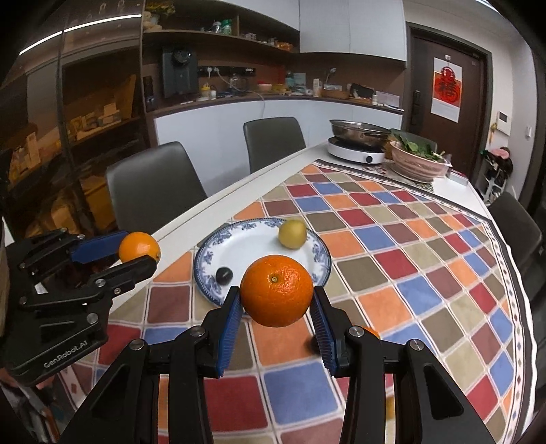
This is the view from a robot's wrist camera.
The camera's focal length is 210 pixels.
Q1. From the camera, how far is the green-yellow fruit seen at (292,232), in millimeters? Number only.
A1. 336

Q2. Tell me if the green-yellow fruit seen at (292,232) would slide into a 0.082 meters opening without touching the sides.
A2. Yep.

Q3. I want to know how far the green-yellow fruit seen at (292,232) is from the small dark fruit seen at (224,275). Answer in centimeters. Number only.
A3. 12.6

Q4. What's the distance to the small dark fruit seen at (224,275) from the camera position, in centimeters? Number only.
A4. 28.8

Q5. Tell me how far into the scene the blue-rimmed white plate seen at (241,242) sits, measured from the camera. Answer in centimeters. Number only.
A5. 37.6

